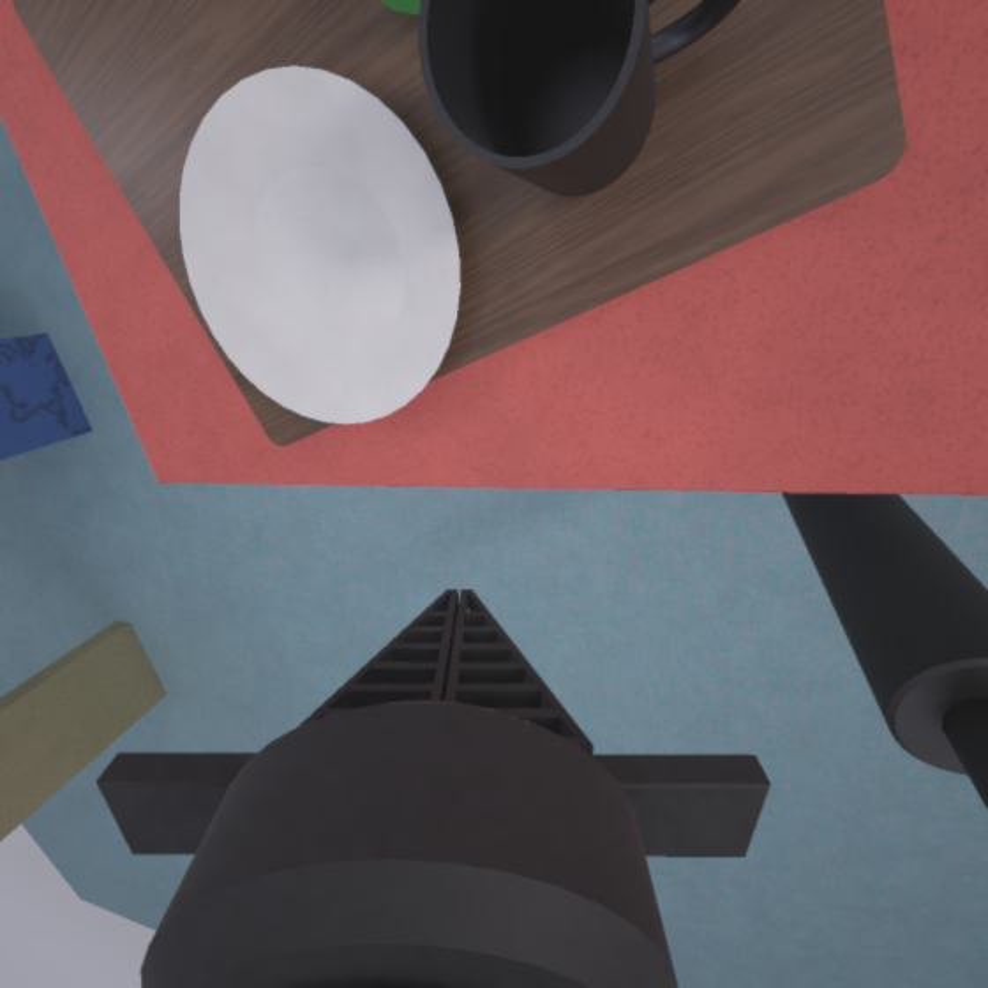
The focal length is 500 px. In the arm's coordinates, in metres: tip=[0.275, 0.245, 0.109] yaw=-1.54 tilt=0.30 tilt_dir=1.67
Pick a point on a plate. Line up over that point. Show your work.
Plate: pixel (320, 244)
Where the gripper would land: (573, 409)
Error right in the image ≈ -0.156 m
Error up in the image ≈ 0.089 m
Image right, in the arm's axes = (cos(yaw), sin(yaw)) = (cos(-1.54), sin(-1.54)) = (0.031, -1.000)
Image up, in the arm's axes = (-sin(yaw), cos(yaw)) = (1.000, 0.031)
Move = error right × image right + error up × image up = -0.156 × (0.031, -1.000) + 0.089 × (1.000, 0.031) = (0.084, 0.159) m
New position = tip + move = (0.275, 0.245) + (0.084, 0.159) = (0.359, 0.404) m
Distance to move = √(0.084² + 0.159²) = 0.180 m
Lined up to begin with (within 0.02 m)? 0.180 ≥ 0.02, so no
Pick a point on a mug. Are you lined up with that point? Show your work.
Mug: pixel (551, 82)
Where the gripper would land: (573, 409)
Error right in the image ≈ -0.020 m
Error up in the image ≈ 0.155 m
Image right, in the arm's axes = (cos(yaw), sin(yaw)) = (cos(-1.54), sin(-1.54)) = (0.031, -1.000)
Image up, in the arm's axes = (-sin(yaw), cos(yaw)) = (1.000, 0.031)
Move = error right × image right + error up × image up = -0.020 × (0.031, -1.000) + 0.155 × (1.000, 0.031) = (0.154, 0.025) m
New position = tip + move = (0.275, 0.245) + (0.154, 0.025) = (0.429, 0.270) m
Distance to move = √(0.154² + 0.025²) = 0.156 m
Lined up (within 0.02 m)? 0.156 ≥ 0.02, so no
